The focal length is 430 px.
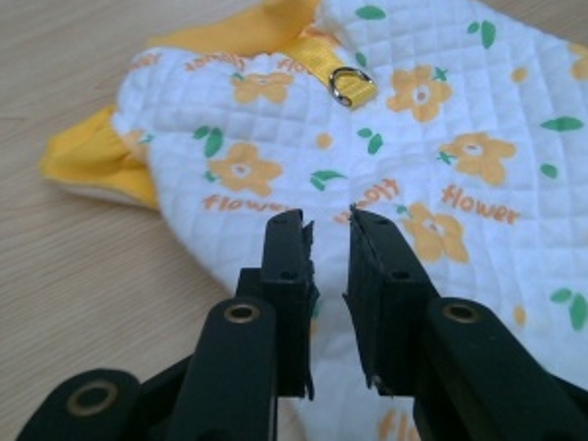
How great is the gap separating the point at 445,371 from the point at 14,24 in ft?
0.985

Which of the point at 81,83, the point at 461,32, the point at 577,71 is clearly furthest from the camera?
the point at 81,83

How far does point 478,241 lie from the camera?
6.09 inches

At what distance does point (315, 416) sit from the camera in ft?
0.352

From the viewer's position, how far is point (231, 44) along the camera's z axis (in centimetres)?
21.0

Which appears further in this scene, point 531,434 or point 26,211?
point 26,211

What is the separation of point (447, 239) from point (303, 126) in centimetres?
7.5

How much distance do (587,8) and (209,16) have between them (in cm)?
21.8

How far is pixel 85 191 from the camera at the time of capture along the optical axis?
180 mm

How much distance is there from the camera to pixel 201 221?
0.496 ft

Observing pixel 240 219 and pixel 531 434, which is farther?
pixel 240 219

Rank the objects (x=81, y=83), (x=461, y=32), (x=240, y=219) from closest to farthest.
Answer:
(x=240, y=219) → (x=461, y=32) → (x=81, y=83)

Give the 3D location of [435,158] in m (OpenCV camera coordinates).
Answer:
(0.057, -0.025, 0.173)

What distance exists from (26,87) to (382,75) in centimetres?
18.5

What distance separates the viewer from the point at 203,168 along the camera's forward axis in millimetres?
170

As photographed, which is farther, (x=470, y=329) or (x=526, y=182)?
(x=526, y=182)

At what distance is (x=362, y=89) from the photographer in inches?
7.84

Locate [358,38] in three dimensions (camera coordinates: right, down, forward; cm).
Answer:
(3.1, -8.8, 20.7)

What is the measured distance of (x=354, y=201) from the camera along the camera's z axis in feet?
0.518

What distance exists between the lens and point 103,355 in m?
0.150

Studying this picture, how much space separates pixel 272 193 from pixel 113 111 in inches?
3.45

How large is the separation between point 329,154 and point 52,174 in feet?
0.388

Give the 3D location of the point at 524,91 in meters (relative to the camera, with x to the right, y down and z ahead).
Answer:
(0.099, -0.055, 0.185)
